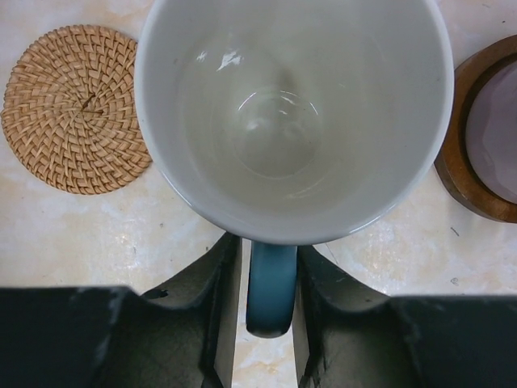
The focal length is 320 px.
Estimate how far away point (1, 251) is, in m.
0.194
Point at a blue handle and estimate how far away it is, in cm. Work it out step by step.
Location: (271, 287)
Edges: (248, 288), (295, 292)
Size in pixels = sqrt((295 - 248)^2 + (292 - 288)^2) = 47 px
Actual size: about 1.4 cm
Depth = focal length * actual size / size in pixels = 320 * 1.4 / 47 = 9.5 cm
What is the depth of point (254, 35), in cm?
11.0
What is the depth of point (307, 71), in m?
0.130
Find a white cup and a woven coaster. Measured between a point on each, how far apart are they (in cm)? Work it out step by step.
White cup: at (291, 113), depth: about 15.9 cm
Woven coaster: at (77, 108), depth: about 18.3 cm
Difference across the image: about 12.3 cm
Depth difference = 18.3 - 15.9 = 2.4 cm
Straight-line distance = sqrt(difference across the image^2 + depth difference^2) = sqrt(12.3^2 + 2.4^2) = 12.5 cm
